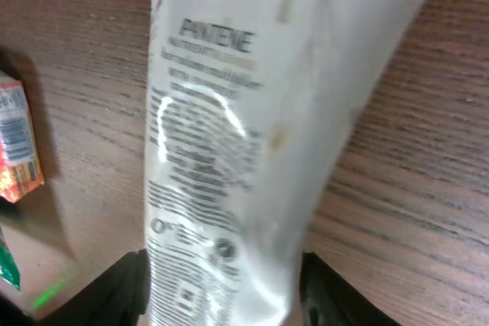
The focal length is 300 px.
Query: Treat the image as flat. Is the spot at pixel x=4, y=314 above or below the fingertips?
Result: below
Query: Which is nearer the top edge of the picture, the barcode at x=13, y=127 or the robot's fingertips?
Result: the barcode at x=13, y=127
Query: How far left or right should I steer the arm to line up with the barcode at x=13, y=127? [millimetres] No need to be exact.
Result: left by 113 millimetres
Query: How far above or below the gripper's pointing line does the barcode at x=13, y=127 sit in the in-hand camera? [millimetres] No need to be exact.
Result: up by 22 millimetres
